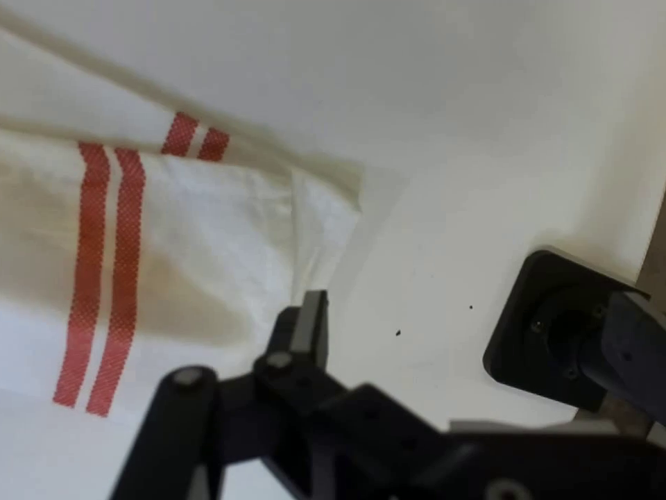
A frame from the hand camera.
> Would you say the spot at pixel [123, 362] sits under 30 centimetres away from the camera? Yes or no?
Yes
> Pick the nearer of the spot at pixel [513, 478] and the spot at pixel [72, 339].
spot at pixel [513, 478]
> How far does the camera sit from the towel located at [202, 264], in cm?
24.3
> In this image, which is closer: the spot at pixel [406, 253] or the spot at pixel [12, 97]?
spot at pixel [12, 97]
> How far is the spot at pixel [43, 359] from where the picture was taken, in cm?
23.7
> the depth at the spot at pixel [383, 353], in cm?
27.2
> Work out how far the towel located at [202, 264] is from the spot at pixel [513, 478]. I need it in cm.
19.3
